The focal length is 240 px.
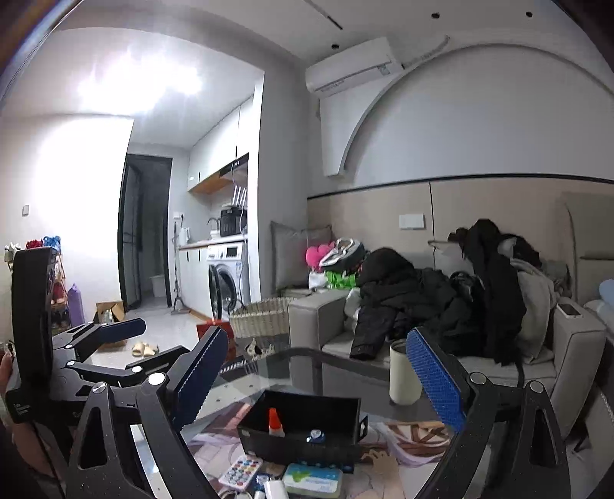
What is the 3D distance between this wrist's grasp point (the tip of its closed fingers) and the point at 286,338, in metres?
1.198

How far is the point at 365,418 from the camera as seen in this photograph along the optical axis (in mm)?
304

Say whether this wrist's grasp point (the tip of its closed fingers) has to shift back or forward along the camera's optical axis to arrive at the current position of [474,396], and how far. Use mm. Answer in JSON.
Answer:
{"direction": "back", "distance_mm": 62}

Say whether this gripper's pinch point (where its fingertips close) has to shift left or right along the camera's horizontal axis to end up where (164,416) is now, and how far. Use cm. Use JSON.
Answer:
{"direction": "left", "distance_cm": 5.1}

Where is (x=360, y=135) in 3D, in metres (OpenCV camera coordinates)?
(0.334, -1.010, 1.606)

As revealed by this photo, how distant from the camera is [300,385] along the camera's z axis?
53.8cm

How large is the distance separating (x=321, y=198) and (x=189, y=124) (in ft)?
6.379

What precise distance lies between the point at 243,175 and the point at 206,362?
7.874 feet

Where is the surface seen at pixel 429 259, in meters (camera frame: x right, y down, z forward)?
(0.643, -0.040, 1.247)

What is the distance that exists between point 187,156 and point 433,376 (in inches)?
143.03

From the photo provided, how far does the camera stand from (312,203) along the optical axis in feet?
6.260

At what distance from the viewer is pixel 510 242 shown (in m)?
0.884

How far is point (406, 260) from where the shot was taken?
116.8 cm

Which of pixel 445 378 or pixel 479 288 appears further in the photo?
pixel 479 288

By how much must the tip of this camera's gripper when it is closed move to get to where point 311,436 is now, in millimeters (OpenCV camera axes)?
(-12, 243, 185)

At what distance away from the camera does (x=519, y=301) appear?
0.572 m

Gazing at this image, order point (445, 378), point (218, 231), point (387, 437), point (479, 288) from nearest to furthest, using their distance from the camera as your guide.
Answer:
1. point (445, 378)
2. point (387, 437)
3. point (479, 288)
4. point (218, 231)

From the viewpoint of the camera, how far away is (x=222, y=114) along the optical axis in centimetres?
209.4

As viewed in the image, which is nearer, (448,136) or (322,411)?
(322,411)

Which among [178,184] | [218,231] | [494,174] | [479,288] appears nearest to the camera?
[479,288]

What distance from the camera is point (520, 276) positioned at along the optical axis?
665mm

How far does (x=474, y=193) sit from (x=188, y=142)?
130.59 inches

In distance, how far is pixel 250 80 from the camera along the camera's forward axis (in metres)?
1.583

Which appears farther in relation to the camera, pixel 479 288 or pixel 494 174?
pixel 494 174

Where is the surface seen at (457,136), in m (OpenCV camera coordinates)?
(0.899, -0.837, 1.154)

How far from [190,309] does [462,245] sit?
2918mm

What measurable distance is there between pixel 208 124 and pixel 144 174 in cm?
130.8
